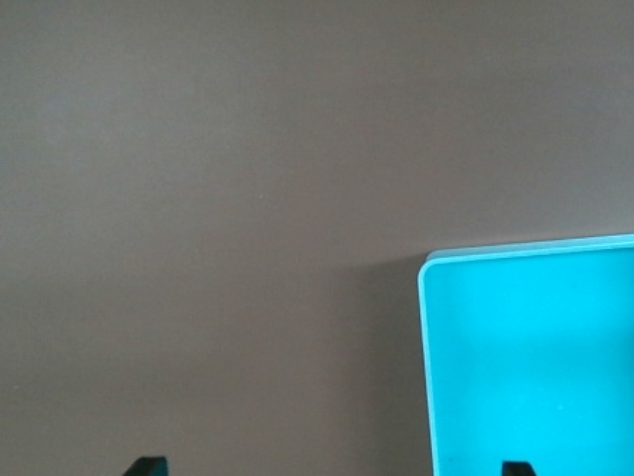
Depth of the spot at pixel (116, 330) from the viewer in m? 0.54
Distance of the spot at pixel (47, 374) from the lens in m? 0.55
the depth at the spot at pixel (227, 363) in m? 0.53
Could you estimate how far the spot at pixel (461, 454) is from the camera in m? 0.51
What's the as-the-crow-flies distance from the spot at pixel (47, 374) to the spot at pixel (227, 363) in m? 0.17
Give the 3D distance separating the spot at pixel (571, 356) and the spot at pixel (461, 454). (in m) 0.14
distance from camera to the spot at pixel (79, 207) in m? 0.53
What depth does the camera see the spot at pixel (524, 340) at in m? 0.48
